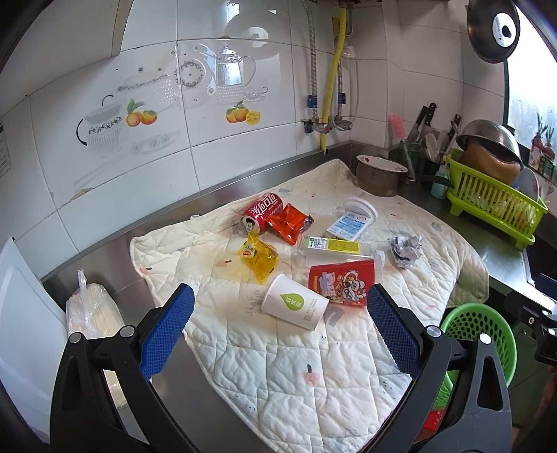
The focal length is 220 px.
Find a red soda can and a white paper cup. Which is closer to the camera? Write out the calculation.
Red soda can: at (267, 205), depth ≈ 50.5 cm
White paper cup: at (289, 301), depth ≈ 28.6 cm
Comparison: 28.6 < 50.5
Closer to the camera: white paper cup
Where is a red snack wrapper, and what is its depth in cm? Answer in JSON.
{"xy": [291, 222], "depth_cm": 48.2}
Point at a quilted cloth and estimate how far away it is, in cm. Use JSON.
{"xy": [320, 390], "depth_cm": 22.1}
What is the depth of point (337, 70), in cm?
56.7
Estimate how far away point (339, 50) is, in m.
0.47
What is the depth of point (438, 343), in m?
0.06
